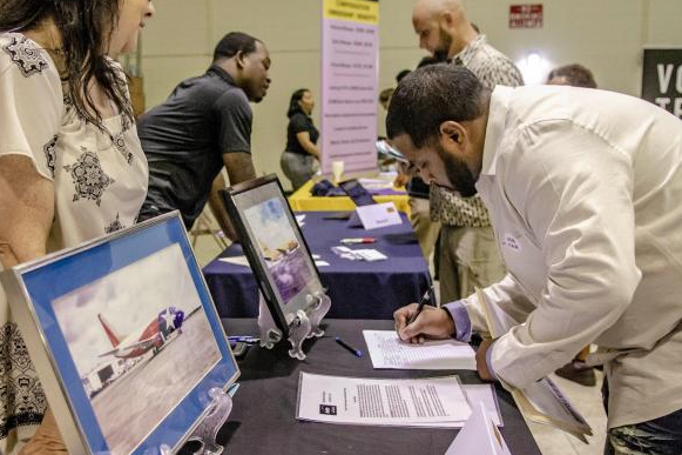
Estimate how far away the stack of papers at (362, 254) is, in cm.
234.8
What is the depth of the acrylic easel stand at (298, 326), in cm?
145.3
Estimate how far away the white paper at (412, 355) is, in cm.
138.9
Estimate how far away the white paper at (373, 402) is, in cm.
115.6
